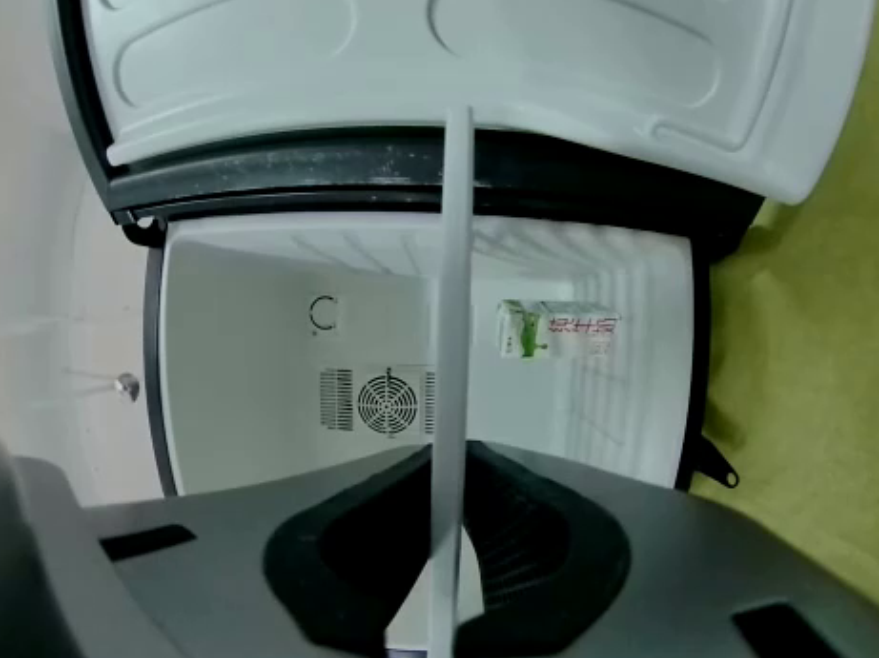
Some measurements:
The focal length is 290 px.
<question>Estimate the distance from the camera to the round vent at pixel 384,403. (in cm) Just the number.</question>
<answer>36.3</answer>
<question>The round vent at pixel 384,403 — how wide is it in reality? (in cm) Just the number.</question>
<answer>8.2</answer>
